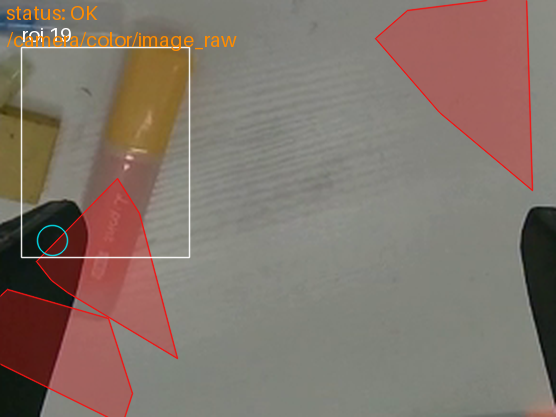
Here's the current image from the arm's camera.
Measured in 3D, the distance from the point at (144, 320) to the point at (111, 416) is 5.0 centimetres.
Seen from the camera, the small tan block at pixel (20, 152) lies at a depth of 28.3 centimetres.
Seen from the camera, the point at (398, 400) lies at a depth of 36.8 centimetres.
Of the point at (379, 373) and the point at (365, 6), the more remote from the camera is the point at (379, 373).
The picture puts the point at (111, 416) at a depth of 34.7 centimetres.
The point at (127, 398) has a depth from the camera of 34.5 centimetres.
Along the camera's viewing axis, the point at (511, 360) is 37.0 centimetres out.
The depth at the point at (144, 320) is 33.1 centimetres.
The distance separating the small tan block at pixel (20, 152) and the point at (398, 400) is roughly 21.0 centimetres.
